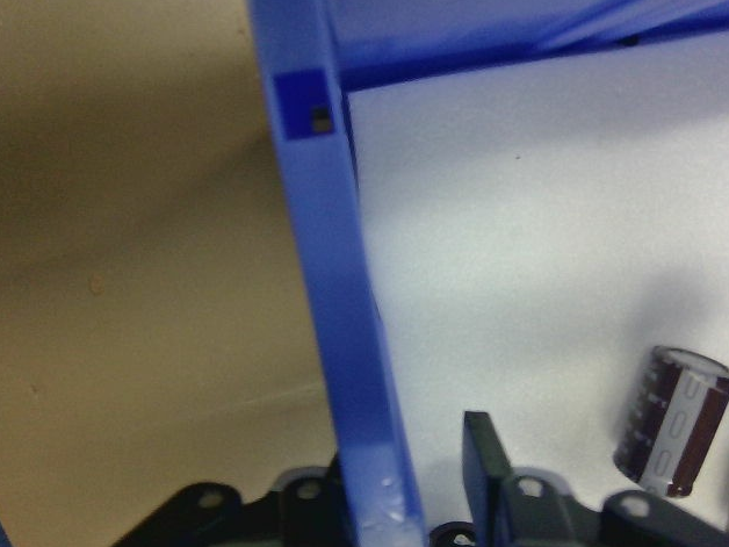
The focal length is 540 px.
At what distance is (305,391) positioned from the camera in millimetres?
223

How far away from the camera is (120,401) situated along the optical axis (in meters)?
0.222

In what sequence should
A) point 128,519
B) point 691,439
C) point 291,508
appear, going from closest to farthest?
point 291,508, point 691,439, point 128,519

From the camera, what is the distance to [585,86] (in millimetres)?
182

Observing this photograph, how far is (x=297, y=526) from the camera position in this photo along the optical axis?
3.93 inches

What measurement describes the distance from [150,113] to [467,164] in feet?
0.384

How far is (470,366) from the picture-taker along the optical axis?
0.682 ft

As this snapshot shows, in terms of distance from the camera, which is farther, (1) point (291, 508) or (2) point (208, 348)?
(2) point (208, 348)

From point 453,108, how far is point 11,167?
0.537ft

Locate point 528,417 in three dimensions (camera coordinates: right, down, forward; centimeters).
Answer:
(6.5, 5.7, 21.3)

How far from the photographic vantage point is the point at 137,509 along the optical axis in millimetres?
233

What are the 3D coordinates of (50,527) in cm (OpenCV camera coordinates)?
(-13.6, 11.0, 23.3)

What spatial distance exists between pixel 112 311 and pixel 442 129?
145mm

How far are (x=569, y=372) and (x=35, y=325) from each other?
21.1cm

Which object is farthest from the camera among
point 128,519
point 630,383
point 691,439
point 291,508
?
point 128,519

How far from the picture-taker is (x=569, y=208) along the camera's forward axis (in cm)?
19.5

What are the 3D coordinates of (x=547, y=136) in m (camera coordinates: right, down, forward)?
(0.064, -0.048, 0.187)

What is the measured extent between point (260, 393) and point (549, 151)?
14.6 centimetres

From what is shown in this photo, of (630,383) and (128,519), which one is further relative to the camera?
(128,519)

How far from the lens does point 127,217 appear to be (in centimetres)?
20.6

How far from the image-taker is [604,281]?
20.3 cm
